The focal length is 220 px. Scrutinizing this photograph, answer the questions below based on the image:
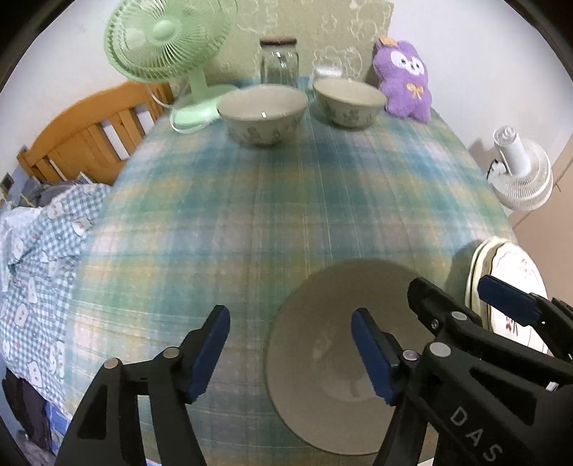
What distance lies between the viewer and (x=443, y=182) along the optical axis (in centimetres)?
28.8

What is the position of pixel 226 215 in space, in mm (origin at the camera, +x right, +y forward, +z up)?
(-69, 249, 21)

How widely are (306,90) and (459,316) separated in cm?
52.7

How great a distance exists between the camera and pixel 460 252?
0.722 ft

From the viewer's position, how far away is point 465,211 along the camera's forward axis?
0.258m

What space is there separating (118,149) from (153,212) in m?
0.617

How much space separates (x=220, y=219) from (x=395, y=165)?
0.863 feet

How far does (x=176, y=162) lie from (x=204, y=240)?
165 millimetres

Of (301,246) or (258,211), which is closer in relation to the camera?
(301,246)

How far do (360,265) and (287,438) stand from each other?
0.524ft

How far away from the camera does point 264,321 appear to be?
18.6 centimetres

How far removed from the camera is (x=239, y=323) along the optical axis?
185 millimetres

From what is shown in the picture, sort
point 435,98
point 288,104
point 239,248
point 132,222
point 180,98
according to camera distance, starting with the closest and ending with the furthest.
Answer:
point 239,248
point 132,222
point 288,104
point 180,98
point 435,98

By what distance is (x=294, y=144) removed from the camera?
32.0 centimetres

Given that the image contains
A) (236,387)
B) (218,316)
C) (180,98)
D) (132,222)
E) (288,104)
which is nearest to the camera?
(218,316)

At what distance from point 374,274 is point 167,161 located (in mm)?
341

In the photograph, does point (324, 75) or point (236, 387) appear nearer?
point (236, 387)

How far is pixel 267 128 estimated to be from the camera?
25.8 cm

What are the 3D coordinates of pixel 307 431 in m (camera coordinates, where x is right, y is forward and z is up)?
(0.011, 0.081, -0.103)

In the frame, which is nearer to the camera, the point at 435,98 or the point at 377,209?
the point at 377,209

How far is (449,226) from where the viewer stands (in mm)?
241

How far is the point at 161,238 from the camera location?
0.234 metres

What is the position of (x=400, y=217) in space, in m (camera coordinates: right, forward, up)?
(0.141, 0.248, 0.021)
